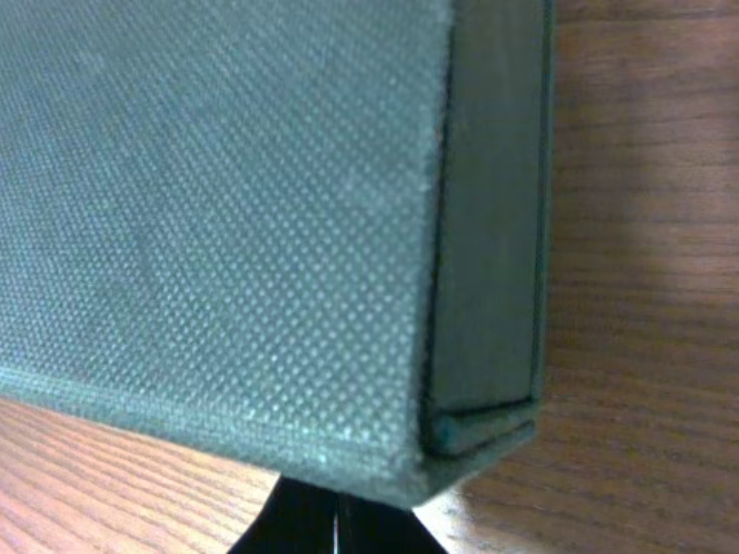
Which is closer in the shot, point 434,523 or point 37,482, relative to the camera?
point 434,523

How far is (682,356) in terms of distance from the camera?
0.108 metres

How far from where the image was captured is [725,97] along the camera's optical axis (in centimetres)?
11.5

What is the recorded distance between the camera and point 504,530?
0.373ft

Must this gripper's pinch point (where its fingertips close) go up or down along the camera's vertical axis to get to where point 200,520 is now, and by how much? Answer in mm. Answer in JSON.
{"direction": "down", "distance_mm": 38}

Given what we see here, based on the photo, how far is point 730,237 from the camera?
109 mm

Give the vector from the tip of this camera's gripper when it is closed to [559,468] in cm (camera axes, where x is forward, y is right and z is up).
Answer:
(1.8, 4.9, -0.7)

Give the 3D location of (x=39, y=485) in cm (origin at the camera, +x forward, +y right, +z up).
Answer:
(17.4, -12.2, -7.7)

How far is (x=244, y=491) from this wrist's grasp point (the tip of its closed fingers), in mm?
61

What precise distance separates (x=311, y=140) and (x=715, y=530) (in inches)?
4.21

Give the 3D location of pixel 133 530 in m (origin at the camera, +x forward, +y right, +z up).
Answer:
(0.154, -0.076, -0.081)

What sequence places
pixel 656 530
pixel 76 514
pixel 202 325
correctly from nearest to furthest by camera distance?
pixel 202 325 < pixel 656 530 < pixel 76 514

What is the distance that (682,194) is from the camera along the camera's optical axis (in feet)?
0.375

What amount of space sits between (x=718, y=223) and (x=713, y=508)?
57mm

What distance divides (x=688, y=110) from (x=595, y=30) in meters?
0.031

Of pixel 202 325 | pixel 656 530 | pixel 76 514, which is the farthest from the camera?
pixel 76 514

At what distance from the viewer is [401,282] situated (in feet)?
0.146

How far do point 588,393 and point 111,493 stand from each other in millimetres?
150

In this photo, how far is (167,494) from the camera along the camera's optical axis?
0.151 m

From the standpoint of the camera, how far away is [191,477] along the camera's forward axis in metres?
0.149

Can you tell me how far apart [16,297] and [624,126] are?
128 millimetres

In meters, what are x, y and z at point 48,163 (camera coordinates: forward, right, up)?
(0.066, -0.045, 0.016)

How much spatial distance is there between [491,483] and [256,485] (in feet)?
0.216

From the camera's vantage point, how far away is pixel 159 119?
0.060 meters

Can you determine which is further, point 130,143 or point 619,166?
point 619,166

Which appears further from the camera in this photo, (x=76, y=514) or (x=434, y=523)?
(x=76, y=514)

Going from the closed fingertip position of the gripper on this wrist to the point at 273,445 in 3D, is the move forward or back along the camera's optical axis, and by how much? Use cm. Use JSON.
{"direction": "back", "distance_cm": 5.0}
